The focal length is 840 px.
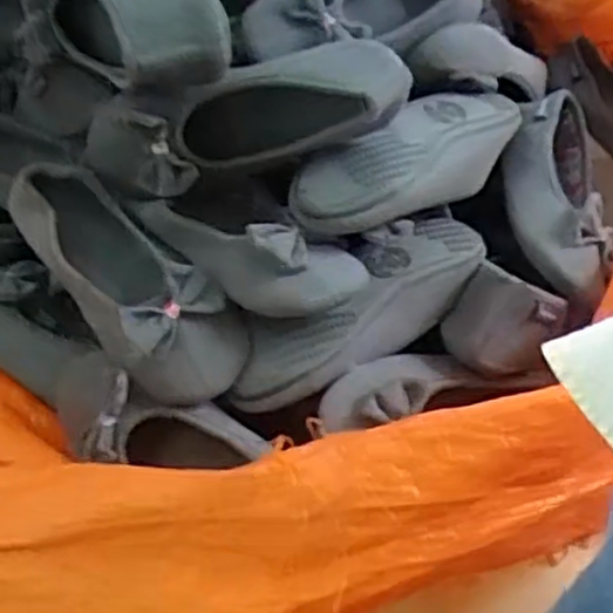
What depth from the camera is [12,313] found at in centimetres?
70.3

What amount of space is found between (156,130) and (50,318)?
24.0cm

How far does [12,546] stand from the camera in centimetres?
46.0

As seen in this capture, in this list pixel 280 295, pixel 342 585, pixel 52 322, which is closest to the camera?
pixel 342 585

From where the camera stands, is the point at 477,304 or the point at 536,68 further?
the point at 536,68

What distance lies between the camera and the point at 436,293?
2.176 ft

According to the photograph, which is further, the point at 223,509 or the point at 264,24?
the point at 264,24

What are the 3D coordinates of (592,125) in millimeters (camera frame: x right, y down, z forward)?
(312, -197, 906)

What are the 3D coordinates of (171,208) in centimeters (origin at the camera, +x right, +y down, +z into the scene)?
(-10.4, -7.6, 64.4)

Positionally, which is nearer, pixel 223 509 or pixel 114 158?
pixel 223 509

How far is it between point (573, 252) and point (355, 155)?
7.83 inches

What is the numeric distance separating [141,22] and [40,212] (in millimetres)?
173

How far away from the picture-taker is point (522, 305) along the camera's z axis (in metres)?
0.64

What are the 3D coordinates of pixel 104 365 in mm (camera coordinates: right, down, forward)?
(-148, 43, 618)

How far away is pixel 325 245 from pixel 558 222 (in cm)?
20.0

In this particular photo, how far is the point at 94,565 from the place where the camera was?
1.485 ft

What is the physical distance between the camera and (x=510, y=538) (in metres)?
0.48

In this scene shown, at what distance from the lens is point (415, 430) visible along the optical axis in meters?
0.47

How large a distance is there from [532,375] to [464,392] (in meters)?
0.06

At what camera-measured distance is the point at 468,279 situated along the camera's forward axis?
0.67 m

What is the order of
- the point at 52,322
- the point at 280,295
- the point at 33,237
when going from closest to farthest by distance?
the point at 280,295 < the point at 33,237 < the point at 52,322

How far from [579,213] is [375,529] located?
355 mm

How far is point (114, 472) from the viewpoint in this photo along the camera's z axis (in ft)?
1.54
